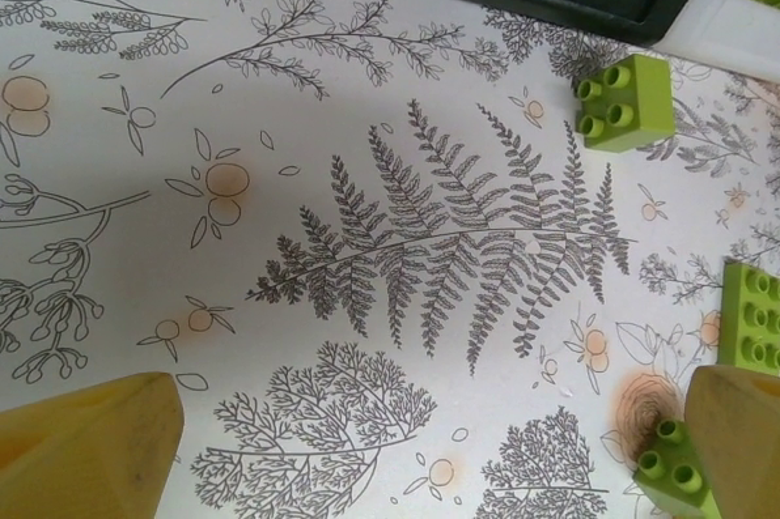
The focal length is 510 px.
Hooking the green brick @ (670, 476) and towing it rightward across the picture would take it which way, toward the centre or away from the centre?

away from the centre

Should the operator aim the camera further right or left to frame the green brick @ (670, 476) in the middle?

right

After rotating the image 180 degrees, would the green lego @ (626, 113) be shown lower than the green brick @ (670, 476)?

yes

If the photo is revealed on screen with a downward wipe, which of the green lego @ (626, 113) or the green brick @ (670, 476) shows up first?

the green lego

